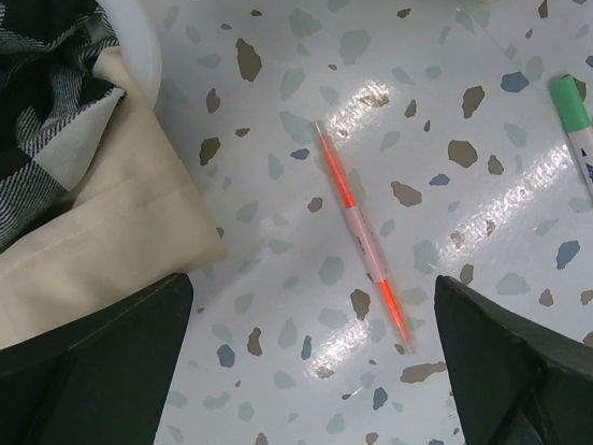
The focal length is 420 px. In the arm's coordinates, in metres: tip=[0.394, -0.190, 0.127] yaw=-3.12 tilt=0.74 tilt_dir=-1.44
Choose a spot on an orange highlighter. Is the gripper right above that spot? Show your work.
Orange highlighter: at (362, 233)
Where the gripper would land: (336, 233)
Offset right in the picture ~ 0.016 m
Offset up in the picture ~ 0.000 m
Picture right, in the arm's axes = (cos(yaw), sin(yaw)) = (cos(-3.12), sin(-3.12)) = (-1.000, -0.022)
Picture up, in the arm's axes = (-sin(yaw), cos(yaw)) = (0.022, -1.000)
Move = offset right * picture right + offset up * picture up = 0.016 * (-1.000, -0.022) + 0.000 * (0.022, -1.000) = (-0.016, 0.000) m
New position = tip + move = (0.394, -0.190) + (-0.016, 0.000) = (0.378, -0.190) m
Length of the move = sqrt((-0.016)**2 + 0.000**2) = 0.016 m
Lined up (within 0.02 m)? 0.016 < 0.02, so yes
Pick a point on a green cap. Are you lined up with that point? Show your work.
Green cap: at (572, 112)
Where the gripper would land: (336, 233)
Offset right in the picture ~ 0.134 m
Offset up in the picture ~ 0.072 m
Picture right, in the arm's axes = (cos(yaw), sin(yaw)) = (cos(-3.12), sin(-3.12)) = (-1.000, -0.022)
Picture up, in the arm's axes = (-sin(yaw), cos(yaw)) = (0.022, -1.000)
Move = offset right * picture right + offset up * picture up = 0.134 * (-1.000, -0.022) + 0.072 * (0.022, -1.000) = (-0.132, -0.075) m
New position = tip + move = (0.394, -0.190) + (-0.132, -0.075) = (0.262, -0.265) m
Length of the move = sqrt((-0.132)**2 + (-0.075)**2) = 0.152 m
Lined up (within 0.02 m)? 0.152 >= 0.02, so no
